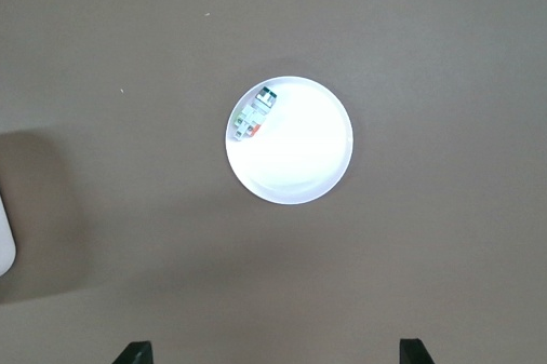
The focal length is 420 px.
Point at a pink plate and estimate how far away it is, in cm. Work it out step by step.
Position in the image: (307, 167)
Opposite edges: (289, 76), (289, 204)
Span in pixels = 204 - 76 = 128 px
Physical span ~ 18.6 cm
Distance from the camera = focal length * physical span / span in pixels = 420 * 18.6 / 128 = 61.0 cm
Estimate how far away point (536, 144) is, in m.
0.627
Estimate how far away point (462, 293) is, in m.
0.664
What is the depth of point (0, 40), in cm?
60.2
